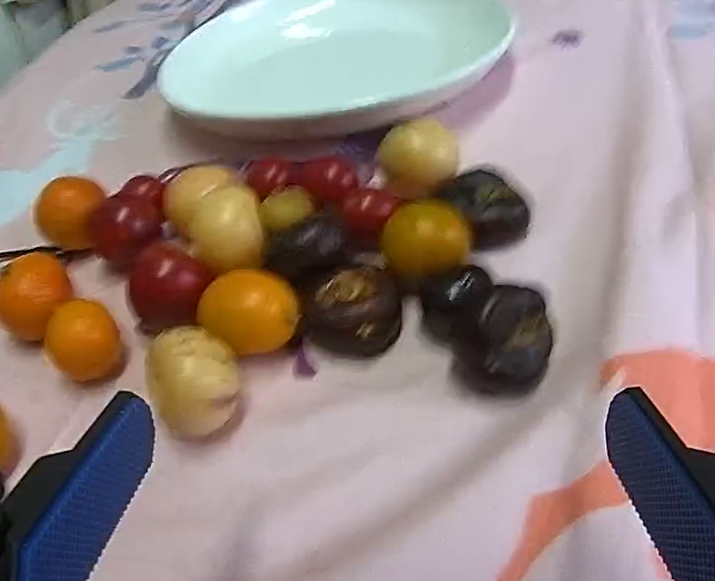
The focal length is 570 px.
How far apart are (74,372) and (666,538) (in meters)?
0.23

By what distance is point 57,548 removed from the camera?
0.07m

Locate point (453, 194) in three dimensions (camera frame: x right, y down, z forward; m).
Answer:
(0.044, -0.044, 0.254)

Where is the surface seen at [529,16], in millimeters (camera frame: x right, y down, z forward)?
(146, -232, 423)

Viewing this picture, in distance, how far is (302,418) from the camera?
0.21 metres

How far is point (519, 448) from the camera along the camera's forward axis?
0.18 m

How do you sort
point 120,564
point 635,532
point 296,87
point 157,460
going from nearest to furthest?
point 635,532
point 120,564
point 157,460
point 296,87

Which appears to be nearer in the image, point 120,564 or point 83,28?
point 120,564

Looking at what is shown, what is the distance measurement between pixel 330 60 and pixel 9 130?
300 mm

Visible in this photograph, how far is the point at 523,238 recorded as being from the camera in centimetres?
25.3

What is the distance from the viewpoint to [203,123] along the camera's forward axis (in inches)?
12.54

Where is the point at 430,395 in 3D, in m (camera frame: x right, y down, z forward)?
(0.027, 0.040, 0.209)

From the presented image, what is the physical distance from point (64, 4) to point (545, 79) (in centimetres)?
160.2

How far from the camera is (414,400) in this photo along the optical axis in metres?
0.21

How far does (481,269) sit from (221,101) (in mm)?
250

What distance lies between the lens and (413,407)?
0.21m

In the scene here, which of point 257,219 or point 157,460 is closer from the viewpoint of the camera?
point 157,460

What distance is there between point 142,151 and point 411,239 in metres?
0.23

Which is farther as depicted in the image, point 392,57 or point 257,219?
point 392,57

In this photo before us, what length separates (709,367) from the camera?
0.19 metres

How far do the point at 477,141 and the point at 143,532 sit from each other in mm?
262

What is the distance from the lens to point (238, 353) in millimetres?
220

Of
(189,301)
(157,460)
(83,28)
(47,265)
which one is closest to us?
(157,460)
